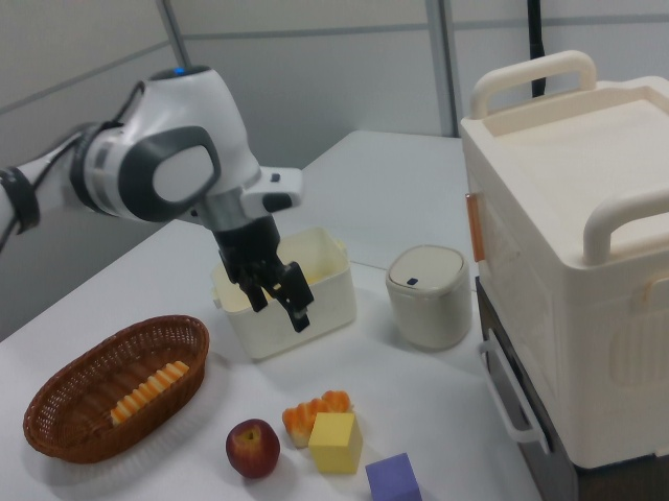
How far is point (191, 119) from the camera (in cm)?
64.6
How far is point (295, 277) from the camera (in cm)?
75.4
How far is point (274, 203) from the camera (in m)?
0.717
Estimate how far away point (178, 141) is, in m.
0.625
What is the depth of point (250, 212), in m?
0.716
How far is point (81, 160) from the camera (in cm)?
64.9
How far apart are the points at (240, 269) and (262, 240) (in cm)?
7.1
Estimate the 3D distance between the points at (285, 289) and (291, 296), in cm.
1.1
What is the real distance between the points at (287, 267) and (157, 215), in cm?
18.0
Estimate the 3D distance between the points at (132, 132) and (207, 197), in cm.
11.5
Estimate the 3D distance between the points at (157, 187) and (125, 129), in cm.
7.2
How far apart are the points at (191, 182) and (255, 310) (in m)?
0.280
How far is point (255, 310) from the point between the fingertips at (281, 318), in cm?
4.5
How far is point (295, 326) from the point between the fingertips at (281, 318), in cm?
5.1
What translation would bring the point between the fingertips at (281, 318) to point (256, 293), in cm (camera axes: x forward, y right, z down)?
1.8, -3.6, -3.2
